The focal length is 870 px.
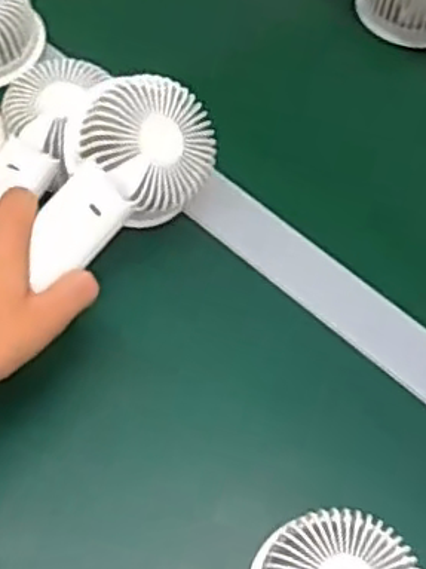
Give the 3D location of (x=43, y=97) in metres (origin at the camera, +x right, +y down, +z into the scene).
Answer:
(-0.110, -0.121, 0.573)

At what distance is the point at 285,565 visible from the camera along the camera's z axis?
436 mm

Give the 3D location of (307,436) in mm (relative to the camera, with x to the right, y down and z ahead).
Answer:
(59, 94, 533)

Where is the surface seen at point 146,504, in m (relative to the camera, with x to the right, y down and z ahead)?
(-0.041, 0.137, 0.530)

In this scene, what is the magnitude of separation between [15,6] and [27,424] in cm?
29.8

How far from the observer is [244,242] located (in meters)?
0.547

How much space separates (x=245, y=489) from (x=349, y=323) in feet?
0.400

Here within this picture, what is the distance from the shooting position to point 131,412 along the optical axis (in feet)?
1.773

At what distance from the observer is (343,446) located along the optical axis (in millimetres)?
527

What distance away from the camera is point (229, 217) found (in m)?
0.546

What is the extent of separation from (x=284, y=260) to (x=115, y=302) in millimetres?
109

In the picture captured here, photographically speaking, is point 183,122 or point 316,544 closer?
point 316,544

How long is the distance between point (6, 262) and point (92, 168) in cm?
8.7

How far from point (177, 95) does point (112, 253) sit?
0.104 metres

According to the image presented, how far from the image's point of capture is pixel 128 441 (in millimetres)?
537

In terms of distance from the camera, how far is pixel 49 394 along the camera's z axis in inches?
20.93

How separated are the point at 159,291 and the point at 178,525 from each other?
5.74 inches

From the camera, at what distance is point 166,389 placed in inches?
21.42

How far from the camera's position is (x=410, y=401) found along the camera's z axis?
520 mm
